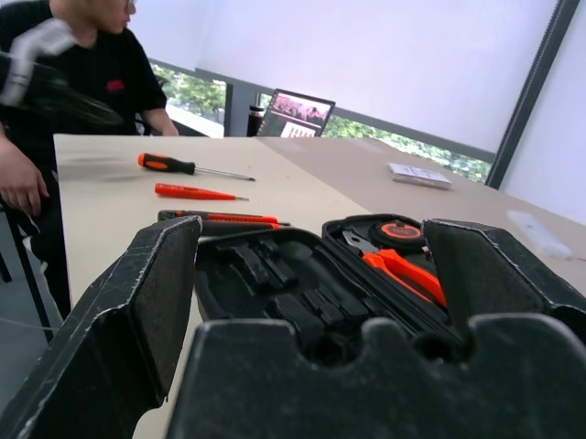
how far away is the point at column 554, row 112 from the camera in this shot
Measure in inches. 29.8 inches
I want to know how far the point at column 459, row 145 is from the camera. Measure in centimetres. 89.1 centimetres
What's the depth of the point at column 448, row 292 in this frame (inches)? 3.5 inches
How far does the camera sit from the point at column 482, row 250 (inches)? 2.9 inches
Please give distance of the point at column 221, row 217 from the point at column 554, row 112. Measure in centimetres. 76.4 centimetres
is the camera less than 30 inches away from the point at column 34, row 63 yep
